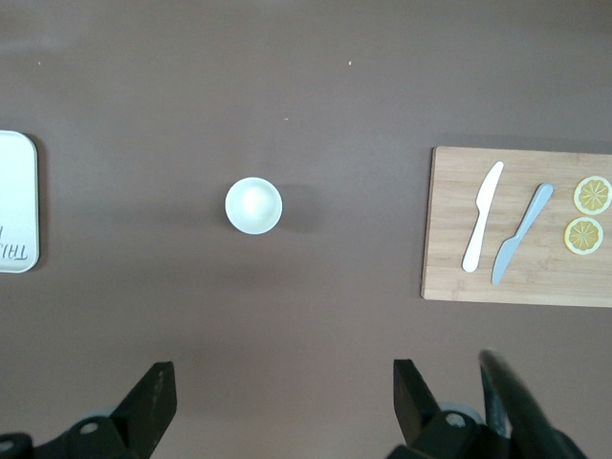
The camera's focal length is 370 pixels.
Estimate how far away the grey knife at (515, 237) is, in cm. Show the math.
Actual span ≈ 16.8 cm
Edge pixels: (491, 278), (548, 183)
Apparent span = √((548 - 491)² + (278 - 183)²) = 111 px
Depth = focal length × actual span / apparent span = 370 × 16.8 / 111 = 56.0 cm
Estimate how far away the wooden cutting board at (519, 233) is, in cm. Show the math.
Actual span ≈ 23.6 cm
Edge pixels: (516, 302), (523, 151)
Apparent span = √((523 - 516)² + (302 - 151)²) = 151 px
Depth = focal length × actual span / apparent span = 370 × 23.6 / 151 = 57.8 cm
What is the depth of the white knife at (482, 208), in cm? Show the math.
Actual span ≈ 16.5 cm
Edge pixels: (466, 270), (494, 166)
Apparent span = √((494 - 466)² + (270 - 166)²) = 108 px
Depth = focal length × actual span / apparent span = 370 × 16.5 / 108 = 56.5 cm
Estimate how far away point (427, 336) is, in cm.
59.9
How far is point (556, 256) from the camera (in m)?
0.574
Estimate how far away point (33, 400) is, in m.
0.615
